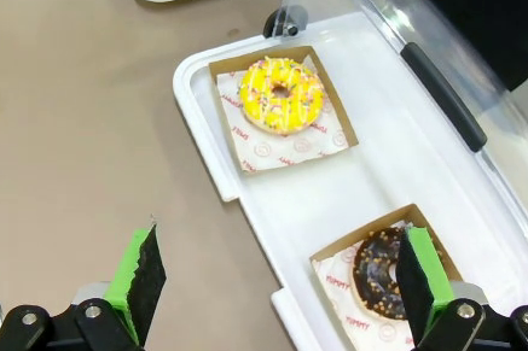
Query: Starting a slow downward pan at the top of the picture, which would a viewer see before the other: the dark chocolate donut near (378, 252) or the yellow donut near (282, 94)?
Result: the yellow donut
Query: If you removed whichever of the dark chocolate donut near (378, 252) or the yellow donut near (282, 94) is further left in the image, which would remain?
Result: the dark chocolate donut
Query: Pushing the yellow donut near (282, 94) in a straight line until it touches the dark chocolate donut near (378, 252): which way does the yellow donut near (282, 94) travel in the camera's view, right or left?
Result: right
